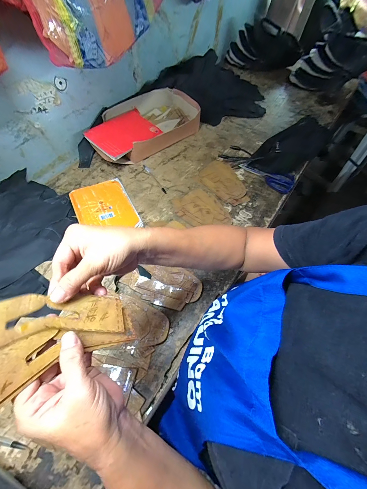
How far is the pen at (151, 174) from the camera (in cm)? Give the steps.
Opposite edges: (142, 165), (167, 192)
Physical size across the line of sight ~ 11.4 cm
Apparent size = sqrt((167 - 142)**2 + (192 - 165)**2) = 37 px
Focal length ~ 200 px
Distance = focal length * physical size / apparent size = 200 * 11.4 / 37 = 61.6 cm
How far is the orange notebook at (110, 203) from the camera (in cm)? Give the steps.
Opposite edges: (69, 194), (143, 226)
Physical size across the line of sight ~ 22.2 cm
Apparent size = sqrt((143 - 69)**2 + (226 - 194)**2) = 81 px
Distance = focal length * physical size / apparent size = 200 * 22.2 / 81 = 54.8 cm
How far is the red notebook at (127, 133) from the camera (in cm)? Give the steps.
Opposite edges: (84, 136), (162, 131)
Physical size across the line of sight ~ 24.1 cm
Apparent size = sqrt((162 - 84)**2 + (136 - 131)**2) = 78 px
Distance = focal length * physical size / apparent size = 200 * 24.1 / 78 = 61.8 cm
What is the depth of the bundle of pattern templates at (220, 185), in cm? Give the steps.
Opposite edges: (206, 165), (244, 202)
Physical size across the line of sight ~ 16.0 cm
Apparent size = sqrt((244 - 206)**2 + (202 - 165)**2) = 53 px
Distance = focal length * physical size / apparent size = 200 * 16.0 / 53 = 60.4 cm
